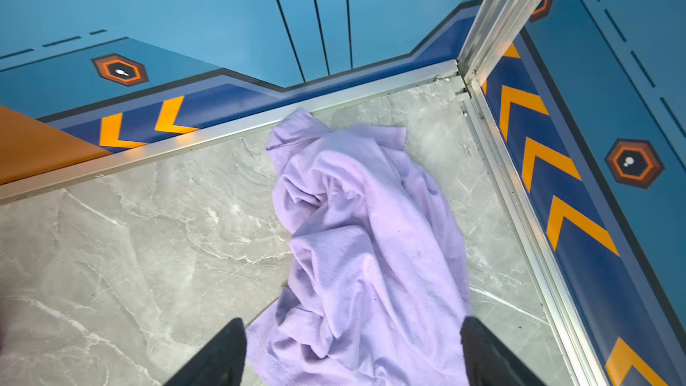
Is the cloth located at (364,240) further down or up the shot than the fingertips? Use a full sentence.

In the shot, the cloth located at (364,240) appears further up.

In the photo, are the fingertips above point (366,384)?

Yes.

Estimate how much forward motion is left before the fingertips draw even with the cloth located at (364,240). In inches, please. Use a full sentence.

In the pointing direction, the distance still to close between the jaws and the cloth located at (364,240) is 6.2 in.

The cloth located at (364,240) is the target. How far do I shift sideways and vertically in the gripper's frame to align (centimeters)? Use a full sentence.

The alignment correction needed for the cloth located at (364,240) in the gripper's own frame is 1.4 cm to the right and 8.6 cm down.

